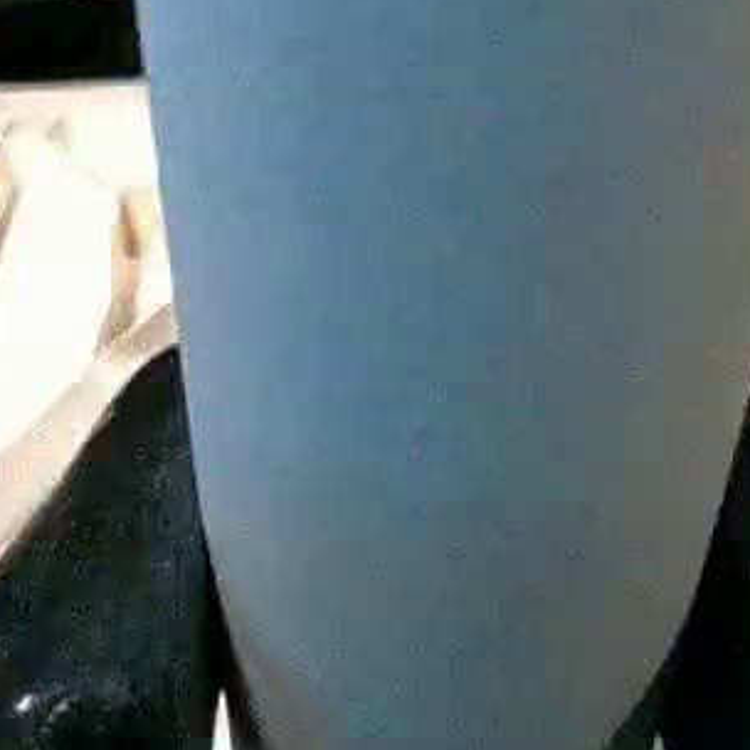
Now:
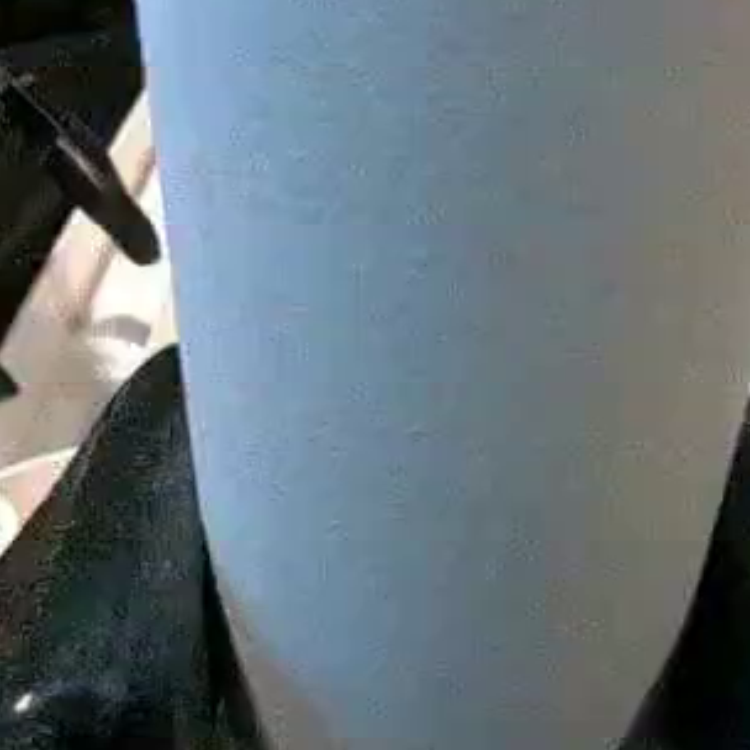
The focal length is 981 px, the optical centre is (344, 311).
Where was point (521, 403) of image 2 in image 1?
moved
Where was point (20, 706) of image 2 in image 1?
on the gripper
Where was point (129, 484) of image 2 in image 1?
on the gripper
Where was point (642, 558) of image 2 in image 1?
on the gripper
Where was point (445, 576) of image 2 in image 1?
moved
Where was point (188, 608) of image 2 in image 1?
on the gripper
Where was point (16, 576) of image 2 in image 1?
on the gripper
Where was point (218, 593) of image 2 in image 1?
on the gripper
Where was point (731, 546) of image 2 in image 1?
on the gripper
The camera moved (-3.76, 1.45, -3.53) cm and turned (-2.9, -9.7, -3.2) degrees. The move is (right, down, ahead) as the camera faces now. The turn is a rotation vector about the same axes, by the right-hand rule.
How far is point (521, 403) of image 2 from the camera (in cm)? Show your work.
Match in image 1: it moved, so can't triangulate
Estimated depth ≈ 5.5 cm
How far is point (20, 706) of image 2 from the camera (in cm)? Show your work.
Match in image 1: it moves with the camera, so can't triangulate
Estimated depth ≈ 5.5 cm
